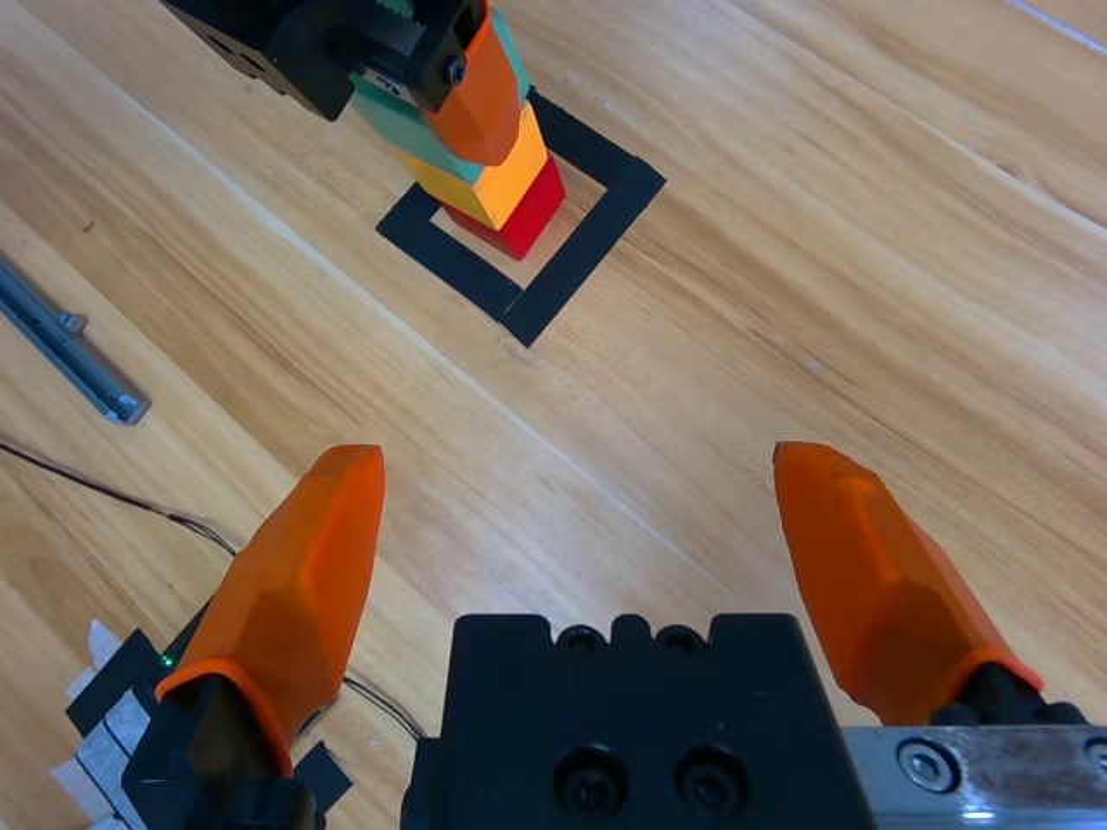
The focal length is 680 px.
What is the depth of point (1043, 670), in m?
0.266
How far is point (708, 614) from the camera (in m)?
0.290
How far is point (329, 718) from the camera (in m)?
0.311
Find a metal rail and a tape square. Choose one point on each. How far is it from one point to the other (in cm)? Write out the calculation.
Metal rail: at (70, 355), depth ≈ 34.1 cm
Tape square: at (580, 260), depth ≈ 31.9 cm
Difference in the image plane ≈ 26.2 cm
Depth difference = 34.1 − 31.9 = 2.2 cm
Straight-line distance = √(difference in the image plane² + depth difference²) = √(26.2² + 2.2²) = 26.3 cm
